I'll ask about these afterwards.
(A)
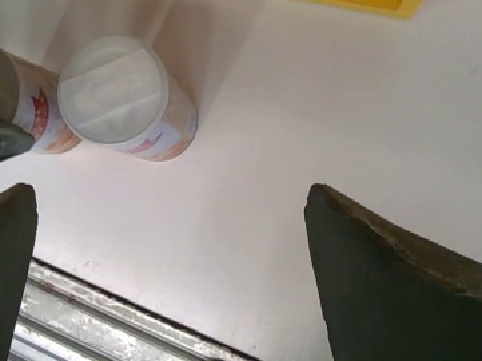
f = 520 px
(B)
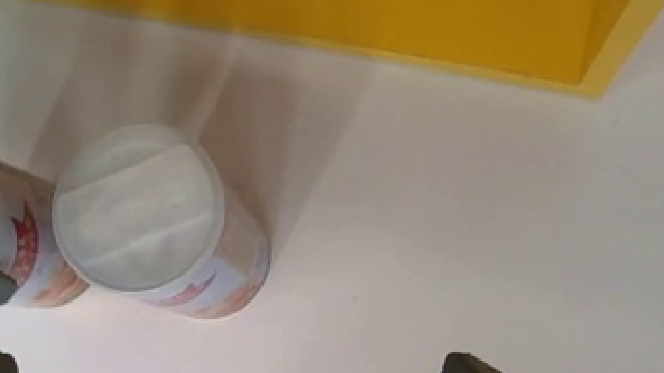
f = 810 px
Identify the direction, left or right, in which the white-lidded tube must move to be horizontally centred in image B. right
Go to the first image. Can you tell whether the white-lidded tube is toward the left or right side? left
